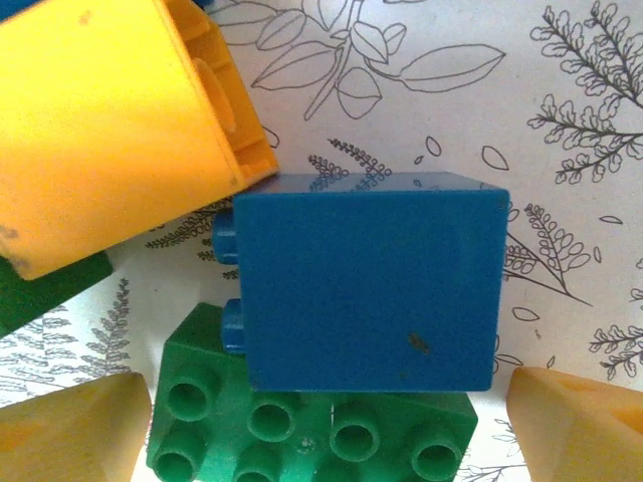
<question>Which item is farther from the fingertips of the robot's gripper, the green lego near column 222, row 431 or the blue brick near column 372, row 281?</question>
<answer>The blue brick</answer>
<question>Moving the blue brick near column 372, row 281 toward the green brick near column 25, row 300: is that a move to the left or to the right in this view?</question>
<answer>Left</answer>
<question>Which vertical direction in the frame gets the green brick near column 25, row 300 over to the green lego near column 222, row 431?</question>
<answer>Down</answer>
